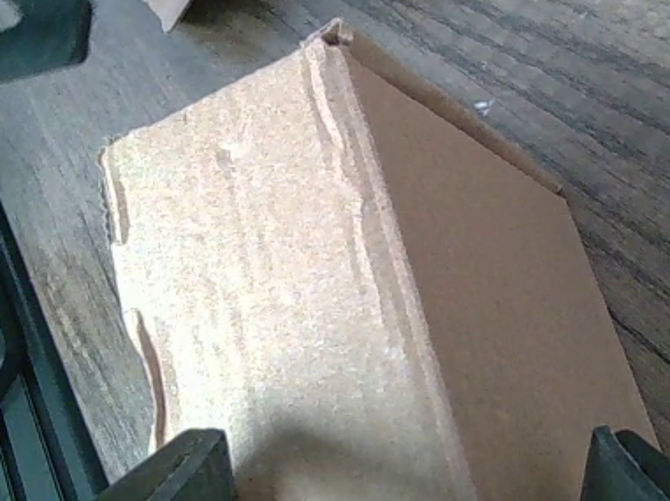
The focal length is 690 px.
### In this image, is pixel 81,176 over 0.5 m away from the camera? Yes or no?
No

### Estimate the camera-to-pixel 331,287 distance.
It's roughly 0.096 m from the lens.

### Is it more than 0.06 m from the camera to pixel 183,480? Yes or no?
Yes

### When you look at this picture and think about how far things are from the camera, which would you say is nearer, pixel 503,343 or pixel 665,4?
Pixel 503,343.

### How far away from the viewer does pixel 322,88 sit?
It's roughly 0.109 m from the lens.

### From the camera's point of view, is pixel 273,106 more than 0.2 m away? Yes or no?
No

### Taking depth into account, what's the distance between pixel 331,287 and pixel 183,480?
The distance is about 0.031 m.

